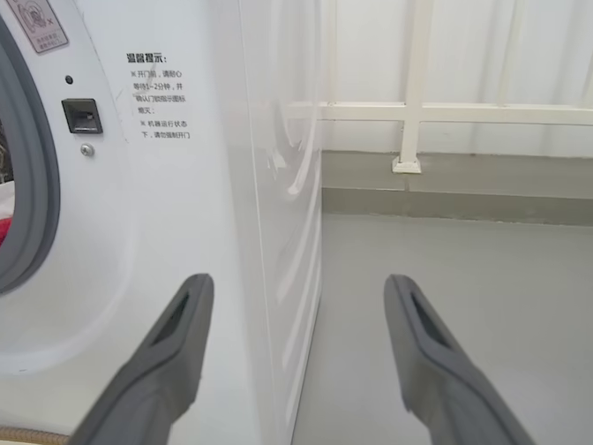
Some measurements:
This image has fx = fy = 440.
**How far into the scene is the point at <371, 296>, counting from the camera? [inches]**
32.0 in

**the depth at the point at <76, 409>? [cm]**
40.2 cm

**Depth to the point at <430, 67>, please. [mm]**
1066 mm

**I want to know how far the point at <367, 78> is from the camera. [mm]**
1070 mm

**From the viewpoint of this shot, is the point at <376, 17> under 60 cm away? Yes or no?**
no

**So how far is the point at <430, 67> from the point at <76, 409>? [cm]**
102.1 cm

